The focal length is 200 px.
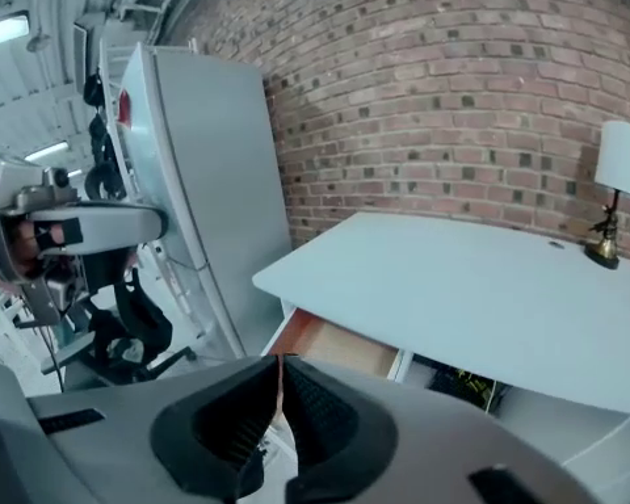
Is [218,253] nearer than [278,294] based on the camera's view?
No

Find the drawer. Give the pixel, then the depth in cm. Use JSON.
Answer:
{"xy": [341, 348], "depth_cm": 51.1}

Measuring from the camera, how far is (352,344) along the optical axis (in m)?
0.51

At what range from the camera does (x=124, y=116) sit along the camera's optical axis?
471mm

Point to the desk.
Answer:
[491,307]

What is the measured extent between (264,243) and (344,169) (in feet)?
1.63

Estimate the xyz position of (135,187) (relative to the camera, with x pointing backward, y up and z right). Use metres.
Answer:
(-0.736, 0.343, -0.898)

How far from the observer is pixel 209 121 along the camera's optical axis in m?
0.58

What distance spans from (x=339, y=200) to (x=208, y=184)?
0.56m

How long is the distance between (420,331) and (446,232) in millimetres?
434

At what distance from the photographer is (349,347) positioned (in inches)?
19.98

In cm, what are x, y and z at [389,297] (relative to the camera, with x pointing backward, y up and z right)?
(-35.7, -8.2, 13.7)

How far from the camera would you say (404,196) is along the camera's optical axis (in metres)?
0.74

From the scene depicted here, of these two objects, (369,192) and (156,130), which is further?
(369,192)

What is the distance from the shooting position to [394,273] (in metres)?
0.42

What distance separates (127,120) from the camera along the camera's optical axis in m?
0.48

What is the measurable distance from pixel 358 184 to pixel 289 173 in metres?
0.38

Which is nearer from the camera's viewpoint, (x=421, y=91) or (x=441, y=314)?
(x=441, y=314)

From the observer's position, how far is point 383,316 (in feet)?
1.03
